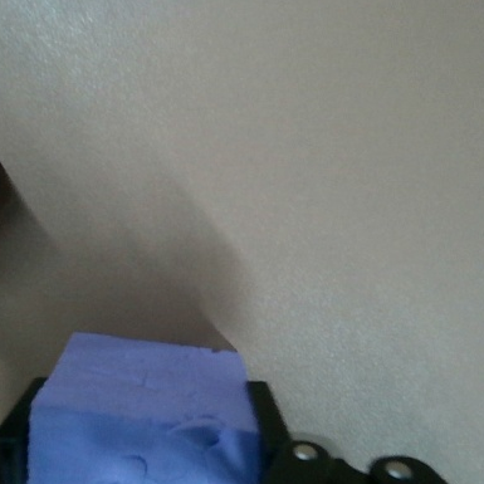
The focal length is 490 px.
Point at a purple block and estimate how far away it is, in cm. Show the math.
Location: (145, 433)
Opposite edges: (30, 431), (257, 431)
Span in the image = 257 − 30 = 227 px
Actual span ≈ 5.8 cm
Depth = focal length × actual span / span in the image = 490 × 5.8 / 227 = 12.5 cm
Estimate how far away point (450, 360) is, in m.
0.186
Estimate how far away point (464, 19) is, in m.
0.170
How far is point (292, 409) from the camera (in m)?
0.186
